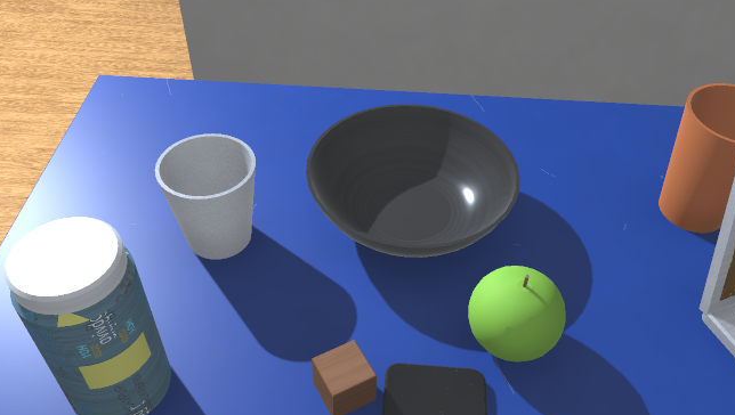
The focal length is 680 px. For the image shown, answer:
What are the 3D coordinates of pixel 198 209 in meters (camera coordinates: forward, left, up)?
(0.492, 0.121, -0.001)

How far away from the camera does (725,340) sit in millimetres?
491

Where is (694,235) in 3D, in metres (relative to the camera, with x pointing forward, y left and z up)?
(0.574, -0.278, -0.024)

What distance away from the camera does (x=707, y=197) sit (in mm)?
543

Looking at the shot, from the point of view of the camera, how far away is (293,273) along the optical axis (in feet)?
1.76

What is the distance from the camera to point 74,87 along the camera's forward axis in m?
1.81

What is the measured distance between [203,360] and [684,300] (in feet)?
1.20

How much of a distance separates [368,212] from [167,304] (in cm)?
17.8

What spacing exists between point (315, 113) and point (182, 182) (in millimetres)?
186

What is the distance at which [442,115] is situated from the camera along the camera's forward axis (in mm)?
606

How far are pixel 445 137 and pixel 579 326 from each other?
0.20 metres

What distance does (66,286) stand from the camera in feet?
1.16

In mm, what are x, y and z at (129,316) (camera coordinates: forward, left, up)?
(385, 133, -61)

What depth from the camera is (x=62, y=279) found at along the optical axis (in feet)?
1.17

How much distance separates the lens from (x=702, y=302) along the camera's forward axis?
1.653 ft

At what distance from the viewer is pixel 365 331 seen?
499 mm
